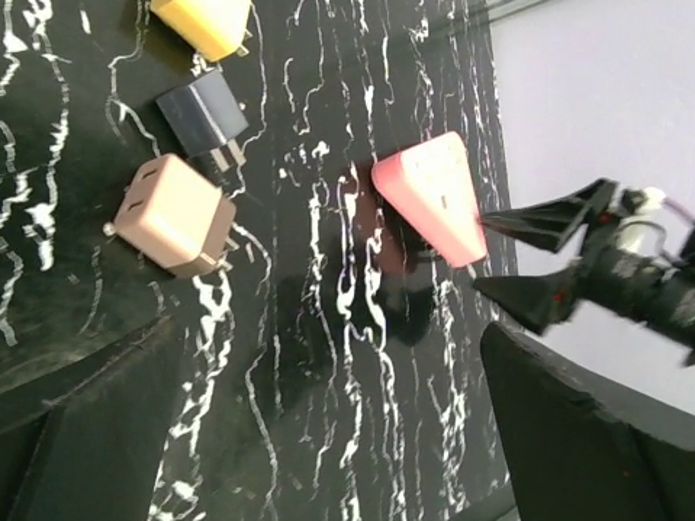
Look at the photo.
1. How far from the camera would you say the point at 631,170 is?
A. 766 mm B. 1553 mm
A
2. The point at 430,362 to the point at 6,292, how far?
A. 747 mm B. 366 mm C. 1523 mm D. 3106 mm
B
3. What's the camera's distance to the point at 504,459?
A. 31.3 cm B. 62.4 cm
B
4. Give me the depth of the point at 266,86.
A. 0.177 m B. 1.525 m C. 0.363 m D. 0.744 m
C
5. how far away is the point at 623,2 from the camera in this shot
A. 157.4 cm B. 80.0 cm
B
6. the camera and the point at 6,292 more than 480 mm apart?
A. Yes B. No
B
